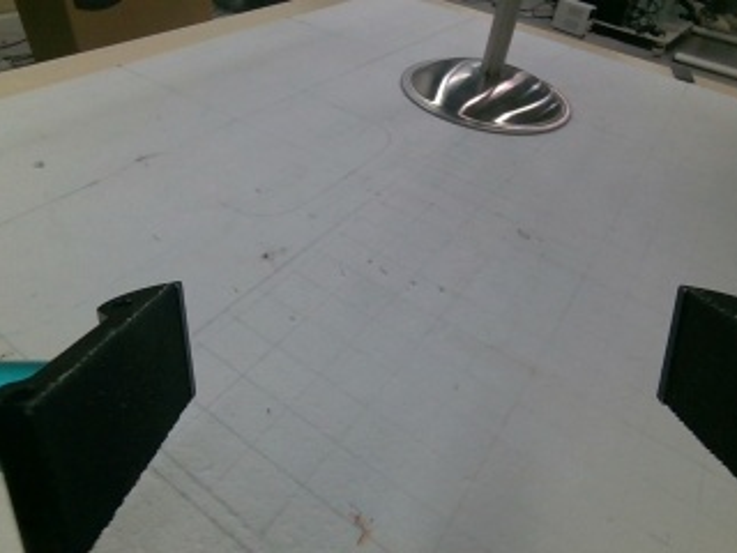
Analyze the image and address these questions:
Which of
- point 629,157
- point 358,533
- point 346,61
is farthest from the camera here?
point 346,61

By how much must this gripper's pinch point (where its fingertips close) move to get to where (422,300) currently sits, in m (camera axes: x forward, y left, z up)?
(0.130, -0.015, -0.004)

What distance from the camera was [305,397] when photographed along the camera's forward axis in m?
0.196

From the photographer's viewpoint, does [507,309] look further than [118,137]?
No

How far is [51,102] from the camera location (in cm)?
34.8

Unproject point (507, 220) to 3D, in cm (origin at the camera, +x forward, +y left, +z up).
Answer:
(30.3, -8.5, 3.4)

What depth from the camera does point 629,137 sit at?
41.7 centimetres

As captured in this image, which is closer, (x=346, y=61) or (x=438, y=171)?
(x=438, y=171)

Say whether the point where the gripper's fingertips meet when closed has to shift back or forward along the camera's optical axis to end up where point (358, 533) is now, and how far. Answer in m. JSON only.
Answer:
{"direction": "forward", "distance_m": 0.047}

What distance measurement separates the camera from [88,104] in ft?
1.148

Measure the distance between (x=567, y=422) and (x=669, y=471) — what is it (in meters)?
0.040

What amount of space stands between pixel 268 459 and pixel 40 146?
25.5 cm

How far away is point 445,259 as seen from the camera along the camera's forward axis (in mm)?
269

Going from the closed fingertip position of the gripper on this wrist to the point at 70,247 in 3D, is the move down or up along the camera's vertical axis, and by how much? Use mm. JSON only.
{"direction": "up", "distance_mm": 21}

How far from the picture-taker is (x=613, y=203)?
33.1cm

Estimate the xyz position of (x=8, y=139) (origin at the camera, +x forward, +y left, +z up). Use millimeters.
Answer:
(308, 222, 84)

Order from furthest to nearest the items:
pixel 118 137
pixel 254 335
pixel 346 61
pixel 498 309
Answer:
pixel 346 61
pixel 118 137
pixel 498 309
pixel 254 335

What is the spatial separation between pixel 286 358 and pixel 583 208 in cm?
22.3

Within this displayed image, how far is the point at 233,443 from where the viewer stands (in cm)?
17.8

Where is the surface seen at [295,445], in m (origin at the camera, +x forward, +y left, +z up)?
(0.180, 0.026, -0.061)

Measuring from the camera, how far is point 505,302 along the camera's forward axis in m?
0.248

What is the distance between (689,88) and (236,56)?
0.474 meters

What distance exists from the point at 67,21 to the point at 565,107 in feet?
4.836

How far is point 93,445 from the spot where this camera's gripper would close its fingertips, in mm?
69

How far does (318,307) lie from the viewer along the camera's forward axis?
0.761 feet

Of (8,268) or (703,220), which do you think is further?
(703,220)

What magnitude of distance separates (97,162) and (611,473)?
31.2 cm
